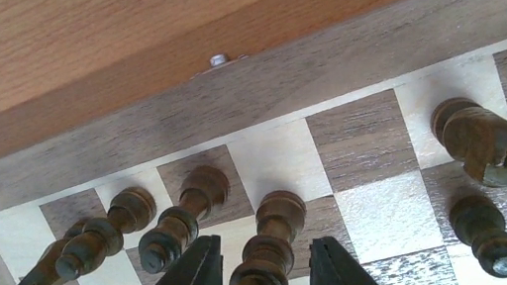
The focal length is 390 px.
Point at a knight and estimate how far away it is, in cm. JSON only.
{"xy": [478, 140], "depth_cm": 9.5}
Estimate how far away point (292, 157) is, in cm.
13.8
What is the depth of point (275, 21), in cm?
15.2
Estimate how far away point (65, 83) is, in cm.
17.7
